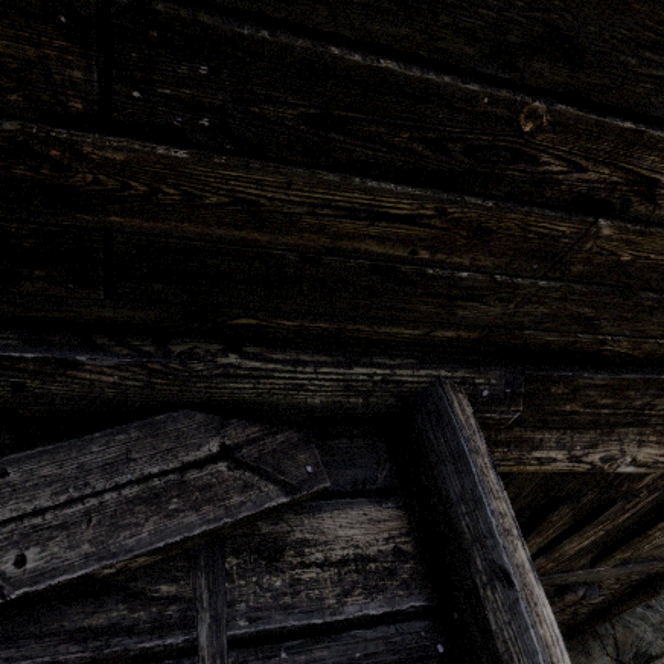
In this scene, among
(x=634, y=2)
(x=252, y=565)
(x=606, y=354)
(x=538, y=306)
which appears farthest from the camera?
(x=606, y=354)

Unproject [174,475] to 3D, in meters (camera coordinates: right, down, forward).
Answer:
(-0.49, 0.44, 1.48)

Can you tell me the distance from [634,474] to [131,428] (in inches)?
133

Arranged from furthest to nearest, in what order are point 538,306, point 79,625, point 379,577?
point 538,306 > point 379,577 > point 79,625

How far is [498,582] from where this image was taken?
68.7 inches

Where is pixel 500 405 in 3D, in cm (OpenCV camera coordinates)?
(76, 34, 232)

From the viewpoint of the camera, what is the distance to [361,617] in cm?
169

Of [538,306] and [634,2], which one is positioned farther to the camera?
[538,306]

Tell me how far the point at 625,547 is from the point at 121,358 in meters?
4.61

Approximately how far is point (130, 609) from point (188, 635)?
0.19m

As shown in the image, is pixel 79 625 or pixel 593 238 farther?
pixel 593 238

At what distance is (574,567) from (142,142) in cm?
551

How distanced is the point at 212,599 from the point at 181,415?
587mm

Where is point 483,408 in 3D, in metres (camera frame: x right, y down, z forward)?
(0.68, 0.35, 2.29)

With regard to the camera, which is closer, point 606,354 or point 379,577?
point 379,577

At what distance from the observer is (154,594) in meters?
1.49

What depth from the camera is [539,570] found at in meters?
4.78

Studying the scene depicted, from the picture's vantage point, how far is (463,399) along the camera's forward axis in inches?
85.1

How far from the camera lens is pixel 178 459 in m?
1.51

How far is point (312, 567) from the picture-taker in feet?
5.63

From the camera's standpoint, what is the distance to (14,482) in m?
1.39

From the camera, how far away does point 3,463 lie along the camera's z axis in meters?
1.41

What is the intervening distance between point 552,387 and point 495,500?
2.73 feet
